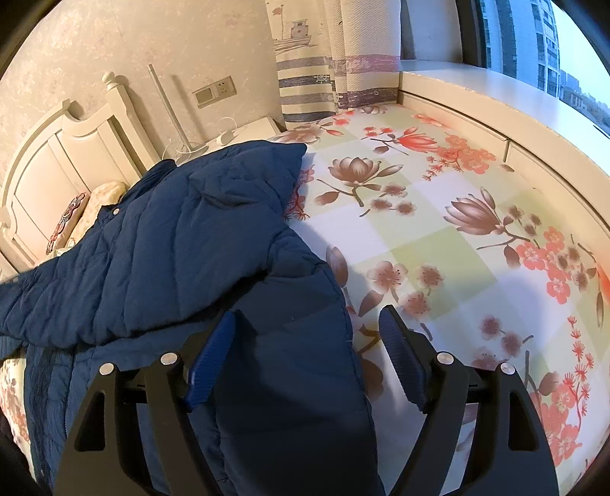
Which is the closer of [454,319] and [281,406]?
[281,406]

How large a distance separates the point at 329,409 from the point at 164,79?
1.07 m

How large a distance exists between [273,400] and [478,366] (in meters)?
0.10

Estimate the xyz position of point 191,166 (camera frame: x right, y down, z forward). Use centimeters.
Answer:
(-14.0, -10.5, 25.0)

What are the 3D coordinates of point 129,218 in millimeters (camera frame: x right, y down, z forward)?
(-169, -32, 178)

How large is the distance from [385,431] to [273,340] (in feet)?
0.23

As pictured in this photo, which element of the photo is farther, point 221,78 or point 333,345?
point 221,78

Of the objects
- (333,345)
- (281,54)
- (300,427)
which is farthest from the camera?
(281,54)

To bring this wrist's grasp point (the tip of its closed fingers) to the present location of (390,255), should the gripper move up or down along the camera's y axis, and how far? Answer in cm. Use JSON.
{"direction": "up", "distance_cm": 3.5}

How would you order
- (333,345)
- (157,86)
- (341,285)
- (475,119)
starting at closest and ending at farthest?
1. (333,345)
2. (341,285)
3. (475,119)
4. (157,86)

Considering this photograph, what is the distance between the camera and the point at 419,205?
0.17 metres

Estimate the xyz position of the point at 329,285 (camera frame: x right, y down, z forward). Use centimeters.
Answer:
(1.1, 1.6, 10.9)

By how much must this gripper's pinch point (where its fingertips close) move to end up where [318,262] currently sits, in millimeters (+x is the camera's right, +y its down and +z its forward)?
(5, -31, -16)

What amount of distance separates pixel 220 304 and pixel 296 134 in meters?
0.27

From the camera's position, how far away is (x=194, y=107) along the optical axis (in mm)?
748

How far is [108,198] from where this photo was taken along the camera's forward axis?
0.69 m

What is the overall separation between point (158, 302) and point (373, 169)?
0.675 ft

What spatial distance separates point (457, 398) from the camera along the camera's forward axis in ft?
0.16

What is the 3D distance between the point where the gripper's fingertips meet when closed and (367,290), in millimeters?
37

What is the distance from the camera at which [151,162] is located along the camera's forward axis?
2.620ft

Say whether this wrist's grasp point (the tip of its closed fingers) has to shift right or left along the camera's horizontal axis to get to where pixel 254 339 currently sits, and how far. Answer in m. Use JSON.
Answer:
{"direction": "left", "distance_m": 0.025}

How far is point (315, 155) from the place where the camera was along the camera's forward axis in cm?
24.8

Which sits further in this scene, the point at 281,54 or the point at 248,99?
the point at 248,99

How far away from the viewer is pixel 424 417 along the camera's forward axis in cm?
8.1

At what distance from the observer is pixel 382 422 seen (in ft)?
0.28

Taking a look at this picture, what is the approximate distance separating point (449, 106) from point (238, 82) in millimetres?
838

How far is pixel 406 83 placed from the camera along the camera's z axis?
0.27 meters
